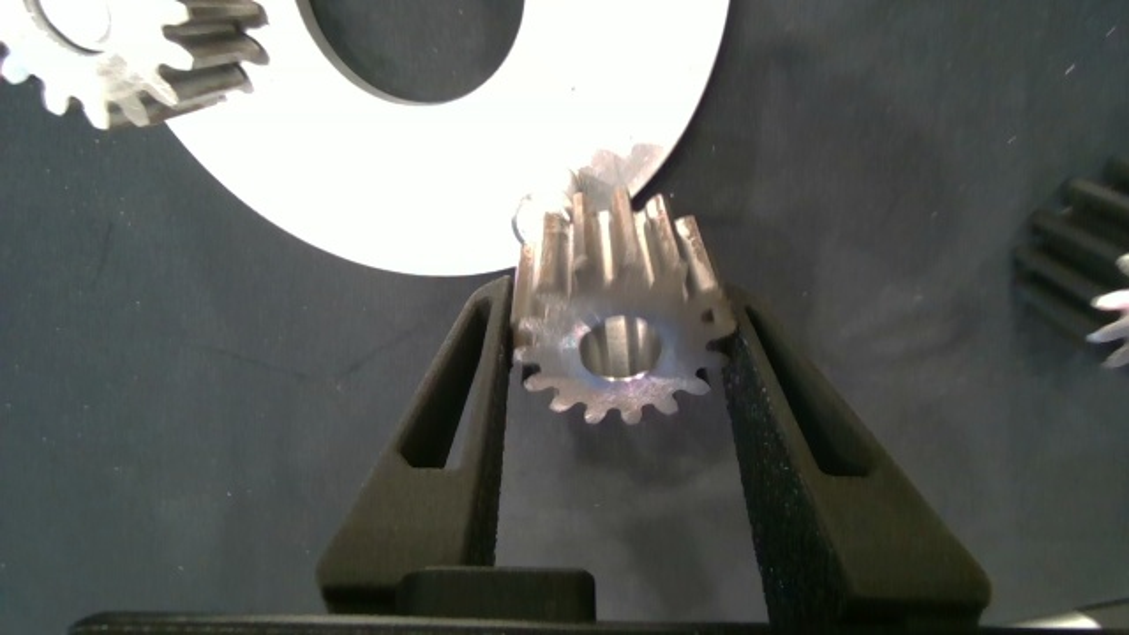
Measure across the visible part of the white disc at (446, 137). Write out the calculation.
Physical size ~ 12.3 cm
Endpoints: (180, 137), (678, 137)
Size in pixels = 678 - 180 = 498 px
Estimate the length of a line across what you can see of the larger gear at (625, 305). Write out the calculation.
Physical size ~ 3.8 cm
Endpoints: (511, 316), (724, 296)
Size in pixels = sqrt((724 - 511)**2 + (316 - 296)**2) = 214 px
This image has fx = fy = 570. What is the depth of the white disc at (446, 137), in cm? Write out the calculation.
Distance from the camera = focal length * physical size / size in pixels = 570 * 12.3 / 498 = 14.1 cm
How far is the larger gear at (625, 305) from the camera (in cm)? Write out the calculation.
Distance from the camera = focal length * physical size / size in pixels = 570 * 3.8 / 214 = 10.1 cm
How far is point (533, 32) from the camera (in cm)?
12.8
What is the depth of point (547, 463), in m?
0.198
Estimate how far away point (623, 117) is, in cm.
13.6
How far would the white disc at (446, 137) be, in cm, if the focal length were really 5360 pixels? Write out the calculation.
Distance from the camera = focal length * physical size / size in pixels = 5360 * 12.3 / 498 = 132.4 cm
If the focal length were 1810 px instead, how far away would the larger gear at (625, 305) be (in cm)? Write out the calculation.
Distance from the camera = focal length * physical size / size in pixels = 1810 * 3.8 / 214 = 32.1 cm
